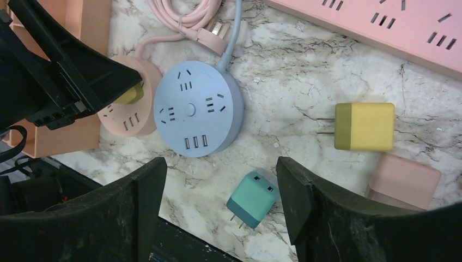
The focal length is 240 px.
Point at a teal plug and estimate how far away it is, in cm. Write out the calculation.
Pixel: (252, 199)
Opposite edges: (238, 217), (267, 179)
Size in the image = √((267 - 238)² + (217 - 179)²) = 48 px
Real size ≈ 5.1 cm
Distance = focal length · real size / size in the image = 240 · 5.1 / 48 = 25.5 cm
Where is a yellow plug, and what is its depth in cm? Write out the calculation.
Pixel: (364, 125)
Opposite edges: (356, 102), (356, 149)
Size in the image = 149 - 102 = 47 px
Real size ≈ 3.9 cm
Distance = focal length · real size / size in the image = 240 · 3.9 / 47 = 19.9 cm
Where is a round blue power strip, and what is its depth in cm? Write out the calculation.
Pixel: (198, 109)
Opposite edges: (198, 61), (198, 156)
Size in the image = 156 - 61 = 95 px
Real size ≈ 10.4 cm
Distance = focal length · real size / size in the image = 240 · 10.4 / 95 = 26.3 cm
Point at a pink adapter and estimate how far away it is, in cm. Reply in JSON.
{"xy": [405, 182], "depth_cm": 18.7}
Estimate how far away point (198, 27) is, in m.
0.27
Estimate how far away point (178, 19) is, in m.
0.28
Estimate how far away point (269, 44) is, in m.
0.25
